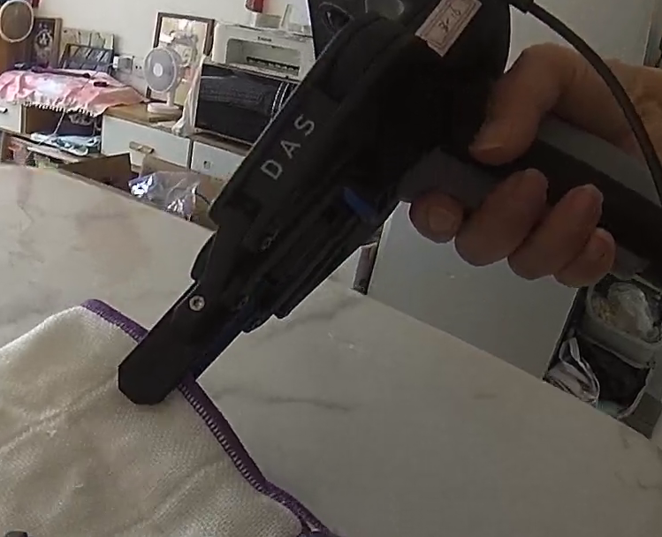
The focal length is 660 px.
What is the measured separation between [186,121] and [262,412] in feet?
7.155

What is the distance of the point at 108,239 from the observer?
1.192 feet

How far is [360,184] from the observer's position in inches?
7.01

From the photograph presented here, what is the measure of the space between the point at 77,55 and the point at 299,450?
10.038ft

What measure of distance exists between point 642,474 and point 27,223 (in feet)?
1.176

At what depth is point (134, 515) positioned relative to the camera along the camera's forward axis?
0.168 meters

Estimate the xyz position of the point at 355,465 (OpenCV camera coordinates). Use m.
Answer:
(0.010, 0.068, 0.224)

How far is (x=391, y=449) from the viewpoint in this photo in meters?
0.239

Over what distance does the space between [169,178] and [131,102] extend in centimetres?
75.4

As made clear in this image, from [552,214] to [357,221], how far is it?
0.068m

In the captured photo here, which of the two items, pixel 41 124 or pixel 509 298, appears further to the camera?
pixel 41 124

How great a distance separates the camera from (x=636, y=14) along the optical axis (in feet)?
5.439

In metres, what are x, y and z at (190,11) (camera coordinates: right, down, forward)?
(-0.518, -1.078, 2.531)

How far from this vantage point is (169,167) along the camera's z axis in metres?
2.252

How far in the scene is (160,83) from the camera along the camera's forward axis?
252.7 centimetres

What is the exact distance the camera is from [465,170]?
0.203m

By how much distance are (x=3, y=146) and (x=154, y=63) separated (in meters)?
0.957

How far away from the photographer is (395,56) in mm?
168

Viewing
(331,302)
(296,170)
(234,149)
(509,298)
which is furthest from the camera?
(234,149)

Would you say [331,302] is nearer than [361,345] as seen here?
No

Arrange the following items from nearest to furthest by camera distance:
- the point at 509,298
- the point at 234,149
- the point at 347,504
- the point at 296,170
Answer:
the point at 296,170 < the point at 347,504 < the point at 509,298 < the point at 234,149

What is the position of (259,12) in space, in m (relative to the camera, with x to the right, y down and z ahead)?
(-0.224, -0.981, 2.375)

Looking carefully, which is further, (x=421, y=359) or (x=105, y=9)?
(x=105, y=9)
